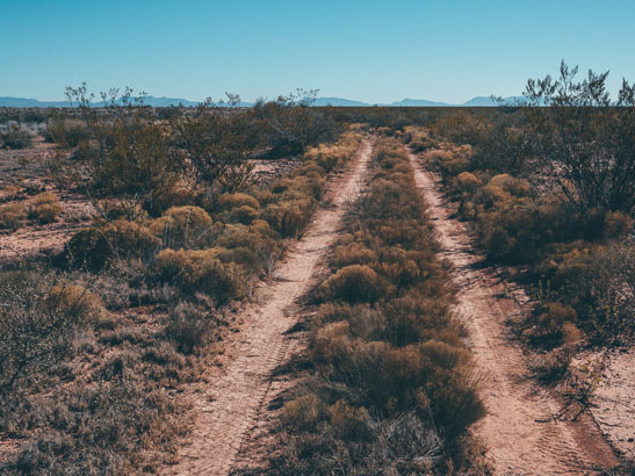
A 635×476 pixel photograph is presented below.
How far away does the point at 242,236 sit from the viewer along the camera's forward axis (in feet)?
37.6

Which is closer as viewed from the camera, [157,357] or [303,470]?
[303,470]

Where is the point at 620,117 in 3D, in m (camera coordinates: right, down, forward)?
(7.98, -3.18, 10.28)

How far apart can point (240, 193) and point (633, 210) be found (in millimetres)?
12799

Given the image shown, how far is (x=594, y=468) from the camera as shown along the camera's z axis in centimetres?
412

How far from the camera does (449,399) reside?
493cm

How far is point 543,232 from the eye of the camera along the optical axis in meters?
10.6

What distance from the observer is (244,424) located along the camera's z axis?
17.9 ft

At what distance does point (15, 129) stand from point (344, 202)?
33130mm

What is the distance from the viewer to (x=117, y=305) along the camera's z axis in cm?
877

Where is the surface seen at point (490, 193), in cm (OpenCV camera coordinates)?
(628, -162, 1478)

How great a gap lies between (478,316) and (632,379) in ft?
8.86

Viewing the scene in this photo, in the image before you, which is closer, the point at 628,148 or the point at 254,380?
the point at 254,380

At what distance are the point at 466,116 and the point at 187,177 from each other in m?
27.4

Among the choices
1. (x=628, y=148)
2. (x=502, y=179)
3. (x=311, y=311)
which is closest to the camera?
(x=311, y=311)

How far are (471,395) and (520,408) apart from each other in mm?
817

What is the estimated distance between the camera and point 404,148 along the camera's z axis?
113 ft

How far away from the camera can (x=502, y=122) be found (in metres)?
23.3

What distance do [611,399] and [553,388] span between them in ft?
2.32

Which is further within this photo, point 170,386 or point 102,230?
point 102,230

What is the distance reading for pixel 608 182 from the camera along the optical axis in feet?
35.9

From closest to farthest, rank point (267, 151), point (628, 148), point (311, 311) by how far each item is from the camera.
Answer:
1. point (311, 311)
2. point (628, 148)
3. point (267, 151)

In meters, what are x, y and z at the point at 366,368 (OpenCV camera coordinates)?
(0.67, 1.74, 5.67)
